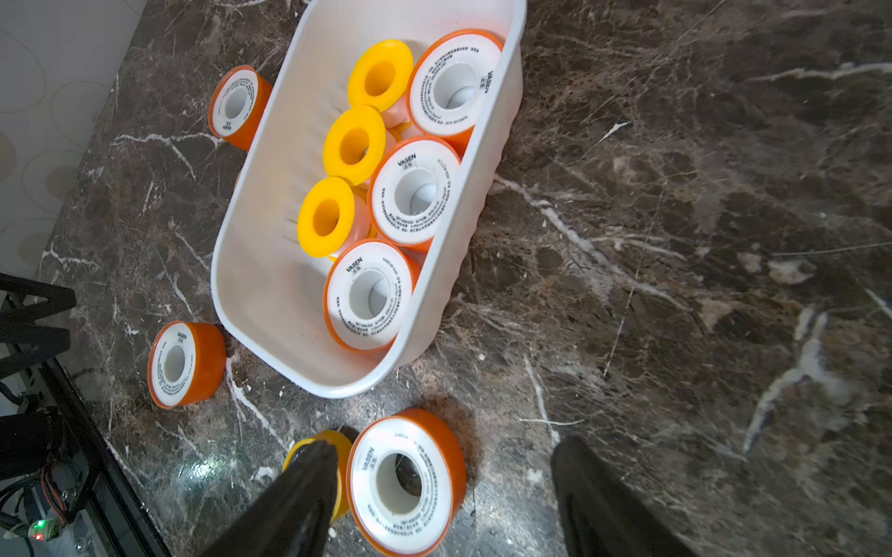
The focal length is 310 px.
Q: If a scanner read this picture from top to bottom, which of the plain yellow spool located at (354, 149) or the orange spool located at (187, 356) would get scanned last?
A: the orange spool
Q: If a bug swapped left and right in a detector, which object would it wrongly call the right one, the orange spool located at (187, 356) or the plain yellow spool located at (354, 149)?
A: the orange spool
Q: Is the claim 'the white storage box located at (267, 281) is not on the left side of the photo' correct?
A: no
Q: If the picture were mirrored vertically, on which side of the plain yellow spool located at (354, 149) would the orange spool located at (187, 356) show up, left or right?
A: left
Q: If the white storage box located at (267, 281) were slid sideways to the farther side edge of the photo, which edge would it reach, left or right?
A: right
